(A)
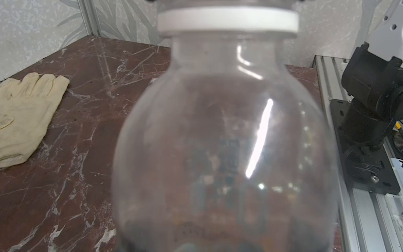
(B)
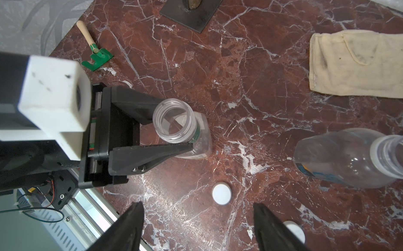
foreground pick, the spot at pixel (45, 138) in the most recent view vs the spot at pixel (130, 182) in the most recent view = spot at pixel (45, 138) in the most recent view
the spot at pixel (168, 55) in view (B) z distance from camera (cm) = 38.6
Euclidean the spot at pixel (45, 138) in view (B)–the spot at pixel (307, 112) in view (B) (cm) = 40.0
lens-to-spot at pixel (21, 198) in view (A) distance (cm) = 34.3
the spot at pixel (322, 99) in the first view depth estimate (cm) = 48.7
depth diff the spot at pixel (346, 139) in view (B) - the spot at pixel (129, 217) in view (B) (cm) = 12.1
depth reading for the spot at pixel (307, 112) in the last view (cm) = 31.9
